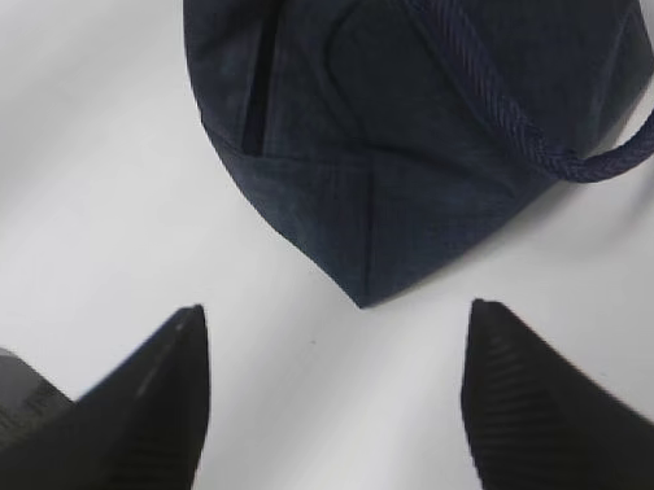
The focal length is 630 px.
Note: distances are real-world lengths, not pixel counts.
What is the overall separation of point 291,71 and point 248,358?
0.16 meters

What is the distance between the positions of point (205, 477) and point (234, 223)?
5.76 inches

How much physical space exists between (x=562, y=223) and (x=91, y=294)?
0.27 metres

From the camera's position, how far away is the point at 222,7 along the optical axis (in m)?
0.24

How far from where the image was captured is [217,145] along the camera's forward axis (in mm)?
310

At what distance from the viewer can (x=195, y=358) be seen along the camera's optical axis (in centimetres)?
11.0

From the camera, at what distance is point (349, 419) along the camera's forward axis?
31.0 cm

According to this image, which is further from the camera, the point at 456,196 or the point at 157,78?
the point at 157,78

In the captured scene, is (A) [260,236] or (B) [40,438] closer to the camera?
(B) [40,438]

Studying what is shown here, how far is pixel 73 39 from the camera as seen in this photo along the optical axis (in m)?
0.53

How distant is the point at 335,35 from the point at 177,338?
0.15 meters

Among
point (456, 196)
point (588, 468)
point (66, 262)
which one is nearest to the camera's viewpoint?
point (588, 468)

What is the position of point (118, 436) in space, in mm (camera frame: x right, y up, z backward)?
(-25, -23, -78)

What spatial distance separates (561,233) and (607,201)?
1.25 inches

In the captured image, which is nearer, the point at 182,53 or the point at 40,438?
the point at 40,438

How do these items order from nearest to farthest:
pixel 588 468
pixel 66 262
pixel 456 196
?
1. pixel 588 468
2. pixel 456 196
3. pixel 66 262

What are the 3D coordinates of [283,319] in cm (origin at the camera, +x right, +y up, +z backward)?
(-2.3, -4.0, -34.7)

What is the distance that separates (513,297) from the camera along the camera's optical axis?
12.69 inches

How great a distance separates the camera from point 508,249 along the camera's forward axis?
337 millimetres

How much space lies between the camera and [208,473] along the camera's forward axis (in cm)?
31.2

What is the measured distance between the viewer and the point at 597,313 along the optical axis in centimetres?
30.8

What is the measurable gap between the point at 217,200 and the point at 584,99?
224 mm

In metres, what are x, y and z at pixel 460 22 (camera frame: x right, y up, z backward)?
(0.045, 0.075, -0.211)
